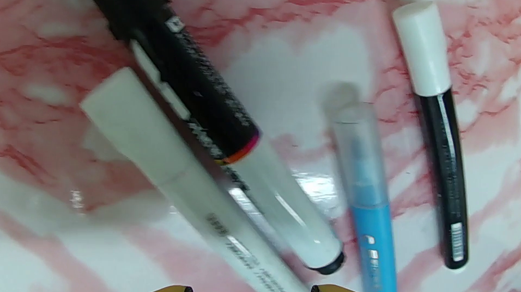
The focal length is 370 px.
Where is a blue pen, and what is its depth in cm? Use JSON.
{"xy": [375, 230], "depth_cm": 12.9}
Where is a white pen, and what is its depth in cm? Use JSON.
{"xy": [210, 204], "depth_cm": 10.4}
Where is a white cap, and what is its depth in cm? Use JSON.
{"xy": [421, 43], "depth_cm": 11.2}
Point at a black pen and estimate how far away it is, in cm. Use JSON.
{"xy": [449, 176], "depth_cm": 13.5}
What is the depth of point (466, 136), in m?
0.149
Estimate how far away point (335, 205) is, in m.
0.135
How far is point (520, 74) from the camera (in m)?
0.153
